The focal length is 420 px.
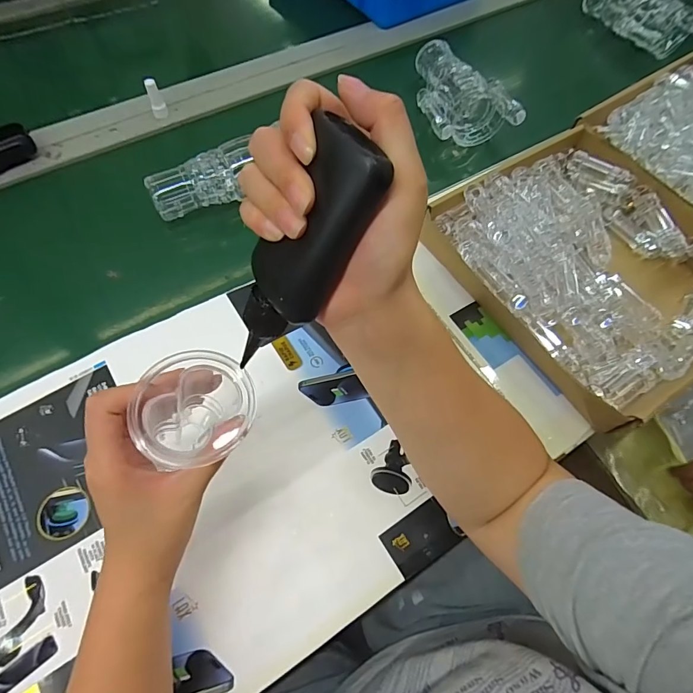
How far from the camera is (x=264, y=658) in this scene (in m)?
0.329

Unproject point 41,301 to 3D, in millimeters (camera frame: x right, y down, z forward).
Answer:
(-551, -81, 758)

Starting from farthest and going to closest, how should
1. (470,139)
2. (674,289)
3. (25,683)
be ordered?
(470,139), (674,289), (25,683)

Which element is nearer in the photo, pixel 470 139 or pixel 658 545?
pixel 658 545

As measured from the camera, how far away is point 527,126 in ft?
3.228

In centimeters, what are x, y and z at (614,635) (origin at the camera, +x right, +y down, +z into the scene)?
(14.3, 15.5, 22.5)

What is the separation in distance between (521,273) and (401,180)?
30.1cm

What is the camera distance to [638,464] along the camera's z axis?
0.606m

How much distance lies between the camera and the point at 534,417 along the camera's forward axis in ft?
1.375

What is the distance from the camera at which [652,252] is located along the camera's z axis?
1.697 feet

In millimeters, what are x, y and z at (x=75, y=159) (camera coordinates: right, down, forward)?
(-371, -257, 576)

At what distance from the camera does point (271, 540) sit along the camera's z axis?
0.369m

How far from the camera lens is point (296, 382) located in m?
0.431

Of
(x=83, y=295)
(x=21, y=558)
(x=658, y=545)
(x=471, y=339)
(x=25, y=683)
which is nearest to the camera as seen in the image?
(x=658, y=545)

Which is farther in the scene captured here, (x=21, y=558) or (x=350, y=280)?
(x=21, y=558)

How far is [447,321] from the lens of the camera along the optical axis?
47.3cm

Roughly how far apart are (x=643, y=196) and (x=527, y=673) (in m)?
0.531

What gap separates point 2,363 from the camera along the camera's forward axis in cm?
72.4

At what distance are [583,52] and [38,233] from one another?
1.066 metres

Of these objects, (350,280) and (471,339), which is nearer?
(350,280)

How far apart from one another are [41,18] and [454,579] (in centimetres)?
106.4

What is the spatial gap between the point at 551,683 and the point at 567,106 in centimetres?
103.0

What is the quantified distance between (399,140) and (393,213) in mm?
30
